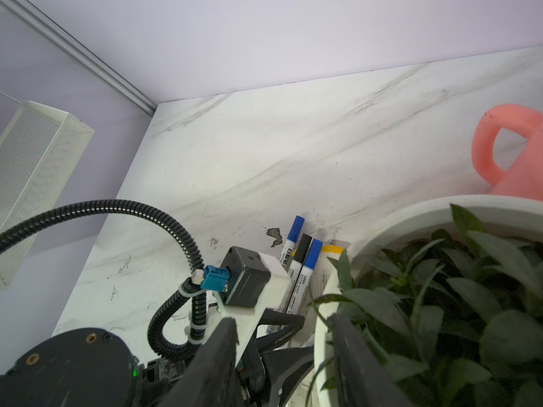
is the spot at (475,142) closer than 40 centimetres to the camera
Yes.
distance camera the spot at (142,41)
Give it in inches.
18.7
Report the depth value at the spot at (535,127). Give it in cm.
14.2
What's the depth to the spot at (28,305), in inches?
22.2
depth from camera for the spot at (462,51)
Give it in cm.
27.6
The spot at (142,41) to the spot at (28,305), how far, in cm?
62.0
